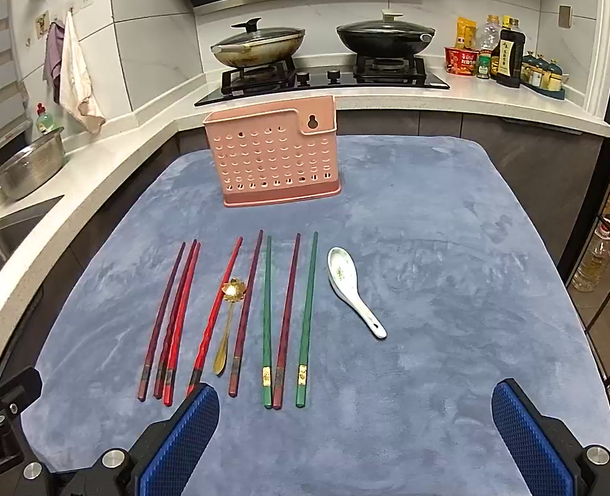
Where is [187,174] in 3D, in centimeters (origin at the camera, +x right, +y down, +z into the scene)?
(-24.5, -15.4, 66.1)

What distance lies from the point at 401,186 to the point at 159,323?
40.1cm

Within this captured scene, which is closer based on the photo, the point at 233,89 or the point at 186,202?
the point at 186,202

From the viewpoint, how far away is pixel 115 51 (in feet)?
2.45

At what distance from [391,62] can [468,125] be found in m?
0.37

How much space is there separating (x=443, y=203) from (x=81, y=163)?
35.24 inches

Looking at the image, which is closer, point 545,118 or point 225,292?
point 225,292

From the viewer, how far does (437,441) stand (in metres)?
0.22

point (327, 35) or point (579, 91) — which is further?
point (327, 35)

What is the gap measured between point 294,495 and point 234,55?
1104 millimetres

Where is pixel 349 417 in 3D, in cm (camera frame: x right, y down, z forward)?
(3.4, 13.8, 25.0)

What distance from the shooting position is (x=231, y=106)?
33.91 inches

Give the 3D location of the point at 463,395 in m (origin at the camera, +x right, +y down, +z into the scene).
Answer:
(0.133, 0.124, 0.245)

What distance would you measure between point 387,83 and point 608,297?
1.06 metres

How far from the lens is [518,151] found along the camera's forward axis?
82.2 centimetres

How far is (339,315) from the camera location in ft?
1.10

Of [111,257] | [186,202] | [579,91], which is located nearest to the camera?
[111,257]

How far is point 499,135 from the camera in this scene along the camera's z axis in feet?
2.65

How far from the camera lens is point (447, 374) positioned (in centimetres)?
26.4

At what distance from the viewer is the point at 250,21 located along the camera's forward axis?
0.94 m

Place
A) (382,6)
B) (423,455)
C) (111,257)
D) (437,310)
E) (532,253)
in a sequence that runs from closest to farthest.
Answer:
(423,455), (437,310), (532,253), (111,257), (382,6)

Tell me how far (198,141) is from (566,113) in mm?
1084

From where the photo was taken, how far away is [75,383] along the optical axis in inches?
12.27
